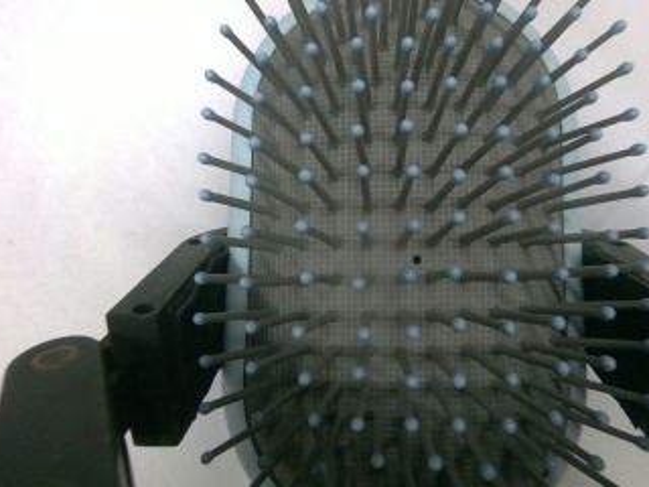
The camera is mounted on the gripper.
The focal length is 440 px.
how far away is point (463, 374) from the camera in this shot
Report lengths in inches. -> 3.0 in
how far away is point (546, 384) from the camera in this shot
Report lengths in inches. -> 2.9 in
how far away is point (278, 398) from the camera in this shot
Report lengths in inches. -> 2.9 in
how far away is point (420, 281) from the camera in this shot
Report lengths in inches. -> 3.2 in
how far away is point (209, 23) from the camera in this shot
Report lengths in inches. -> 4.9 in
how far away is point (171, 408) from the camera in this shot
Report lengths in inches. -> 2.6 in
